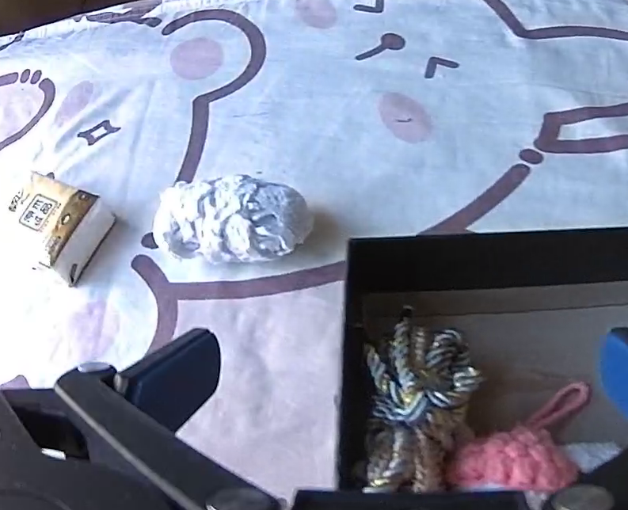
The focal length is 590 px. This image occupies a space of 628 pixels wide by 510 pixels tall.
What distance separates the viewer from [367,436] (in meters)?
0.208

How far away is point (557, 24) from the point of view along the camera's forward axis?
388 millimetres

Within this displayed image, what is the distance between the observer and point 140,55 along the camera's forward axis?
44.4cm

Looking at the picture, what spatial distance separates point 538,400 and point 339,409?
10.7 centimetres

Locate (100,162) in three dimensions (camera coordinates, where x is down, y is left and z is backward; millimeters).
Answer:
(-60, 149, -387)

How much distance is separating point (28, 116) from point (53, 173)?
87 millimetres

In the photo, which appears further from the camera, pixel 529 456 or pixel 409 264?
pixel 409 264

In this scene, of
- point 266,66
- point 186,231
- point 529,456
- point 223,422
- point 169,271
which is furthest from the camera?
point 266,66

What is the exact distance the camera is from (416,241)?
231 millimetres

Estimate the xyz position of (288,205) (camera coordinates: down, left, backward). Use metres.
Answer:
(-0.024, 0.013, -0.292)

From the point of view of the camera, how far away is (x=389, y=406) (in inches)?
8.22

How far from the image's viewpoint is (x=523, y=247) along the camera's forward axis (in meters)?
0.230

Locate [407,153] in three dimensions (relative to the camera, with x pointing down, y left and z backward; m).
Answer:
(-0.060, -0.055, -0.345)

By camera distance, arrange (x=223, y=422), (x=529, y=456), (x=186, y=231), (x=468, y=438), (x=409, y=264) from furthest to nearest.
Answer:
(x=186, y=231) > (x=223, y=422) > (x=409, y=264) > (x=468, y=438) > (x=529, y=456)

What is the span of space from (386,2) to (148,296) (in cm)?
28.0

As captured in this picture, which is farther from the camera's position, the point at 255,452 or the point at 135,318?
the point at 135,318

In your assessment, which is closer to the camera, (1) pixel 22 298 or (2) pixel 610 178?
(2) pixel 610 178

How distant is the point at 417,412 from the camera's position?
7.80 inches

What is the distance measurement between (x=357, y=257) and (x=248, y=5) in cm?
29.8

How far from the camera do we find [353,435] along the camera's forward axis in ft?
0.662

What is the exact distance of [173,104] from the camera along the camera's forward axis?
40.7 cm

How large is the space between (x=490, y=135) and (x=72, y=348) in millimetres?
276

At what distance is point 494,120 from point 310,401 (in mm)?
205
